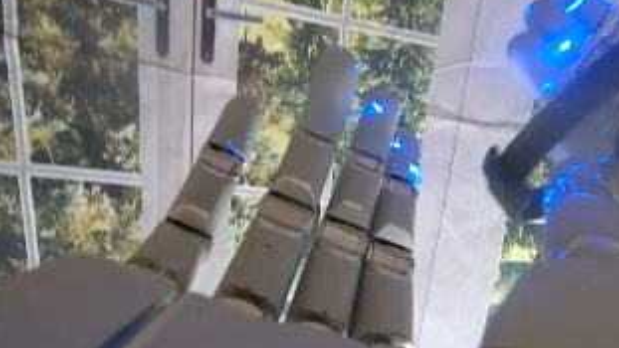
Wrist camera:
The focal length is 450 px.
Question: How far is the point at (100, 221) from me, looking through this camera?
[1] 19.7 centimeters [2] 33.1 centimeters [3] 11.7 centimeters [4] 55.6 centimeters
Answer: 4

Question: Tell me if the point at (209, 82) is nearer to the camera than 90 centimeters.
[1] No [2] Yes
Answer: 2

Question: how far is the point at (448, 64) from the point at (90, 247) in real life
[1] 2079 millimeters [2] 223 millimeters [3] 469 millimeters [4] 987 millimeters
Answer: 3

